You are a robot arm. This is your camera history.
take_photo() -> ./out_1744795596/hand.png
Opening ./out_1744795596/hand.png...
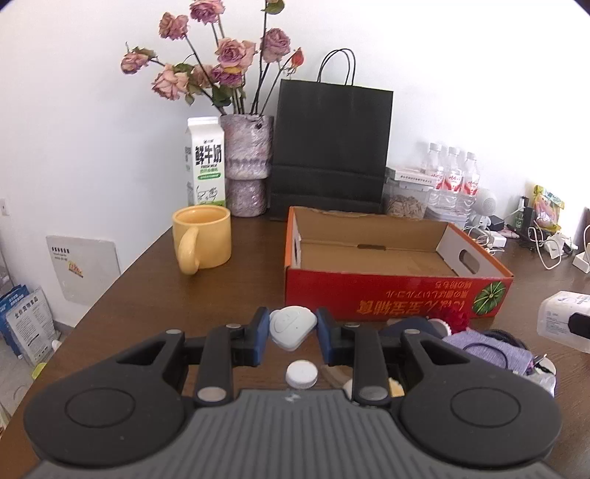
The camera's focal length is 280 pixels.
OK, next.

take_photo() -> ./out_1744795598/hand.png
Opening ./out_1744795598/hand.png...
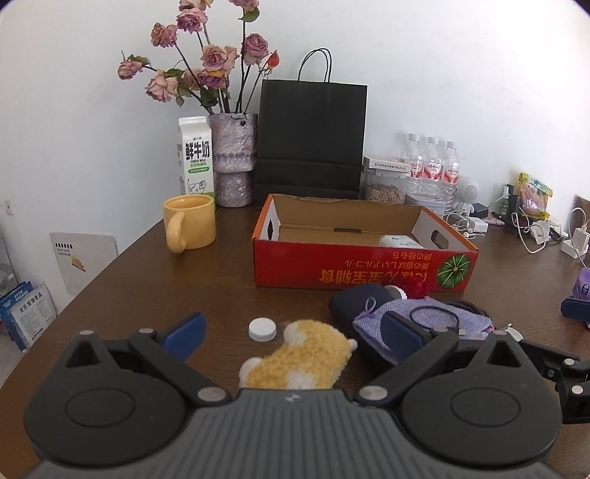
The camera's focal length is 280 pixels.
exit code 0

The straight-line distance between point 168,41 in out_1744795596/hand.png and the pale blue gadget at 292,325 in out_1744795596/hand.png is 81.8 centimeters.
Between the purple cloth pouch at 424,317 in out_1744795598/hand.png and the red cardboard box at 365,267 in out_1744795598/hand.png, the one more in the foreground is the purple cloth pouch.
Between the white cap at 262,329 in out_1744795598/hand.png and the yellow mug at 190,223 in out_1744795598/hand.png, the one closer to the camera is the white cap.
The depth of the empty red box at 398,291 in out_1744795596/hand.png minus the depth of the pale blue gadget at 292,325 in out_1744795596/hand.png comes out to 18.3 centimeters.
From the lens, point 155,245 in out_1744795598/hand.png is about 47.3 centimeters away.
